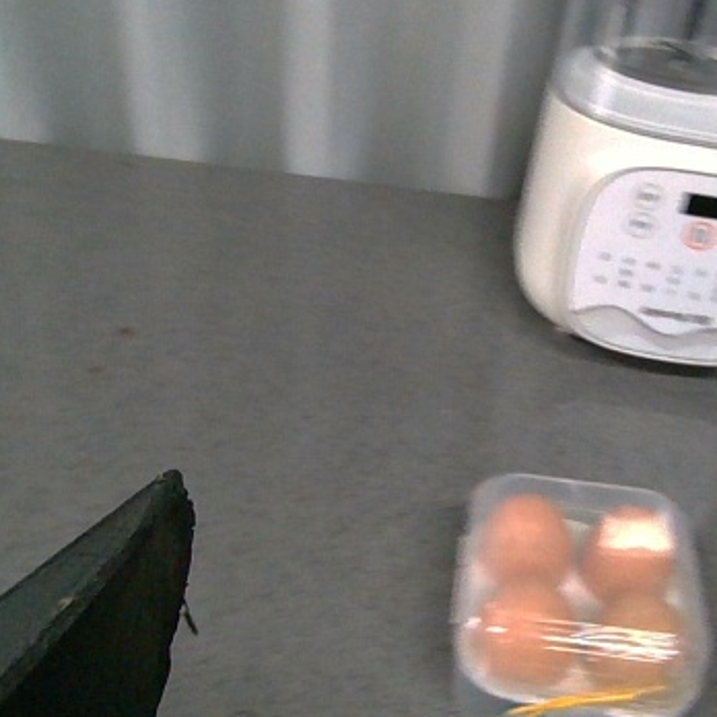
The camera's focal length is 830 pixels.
Where along the depth axis is the uppermost egg seen at (524, 534), counting from the camera? From the lens, the uppermost egg seen at (524, 534) is about 34.8 cm away.
Width across the uppermost egg seen at (524, 534), please. From the image, the width of the uppermost egg seen at (524, 534) is estimated at 3.8 cm.
